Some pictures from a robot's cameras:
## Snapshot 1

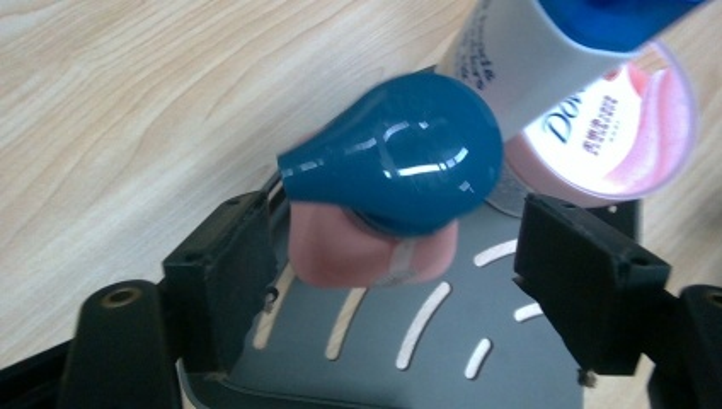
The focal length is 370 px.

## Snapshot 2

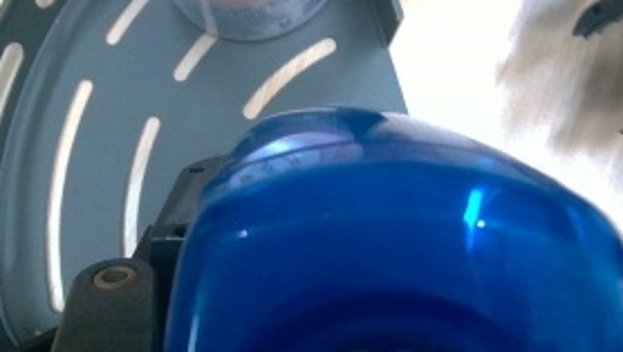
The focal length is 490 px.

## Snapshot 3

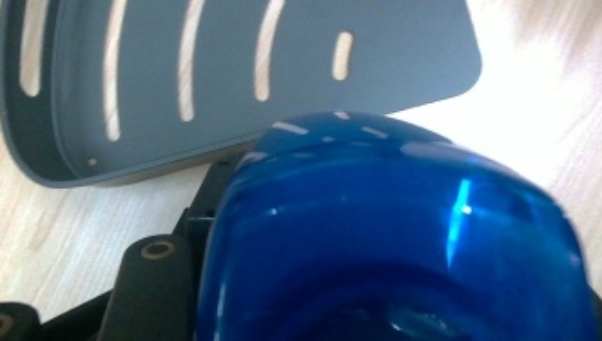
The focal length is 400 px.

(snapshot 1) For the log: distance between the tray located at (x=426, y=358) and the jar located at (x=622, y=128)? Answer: 15.6 centimeters
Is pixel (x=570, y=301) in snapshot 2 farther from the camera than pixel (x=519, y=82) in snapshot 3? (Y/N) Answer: N
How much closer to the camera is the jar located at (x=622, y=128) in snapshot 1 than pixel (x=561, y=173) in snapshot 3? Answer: 2.8 centimeters
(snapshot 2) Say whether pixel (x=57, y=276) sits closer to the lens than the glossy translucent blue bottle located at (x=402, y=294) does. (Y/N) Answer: N
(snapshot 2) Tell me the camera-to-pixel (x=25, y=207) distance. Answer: 23.5 centimeters
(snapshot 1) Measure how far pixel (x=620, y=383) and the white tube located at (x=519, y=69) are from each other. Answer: 22.3 centimeters
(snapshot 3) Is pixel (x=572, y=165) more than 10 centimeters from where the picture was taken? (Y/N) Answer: Y
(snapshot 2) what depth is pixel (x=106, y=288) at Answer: 7.5 centimeters
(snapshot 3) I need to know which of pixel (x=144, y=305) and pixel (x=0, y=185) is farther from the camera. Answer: pixel (x=0, y=185)
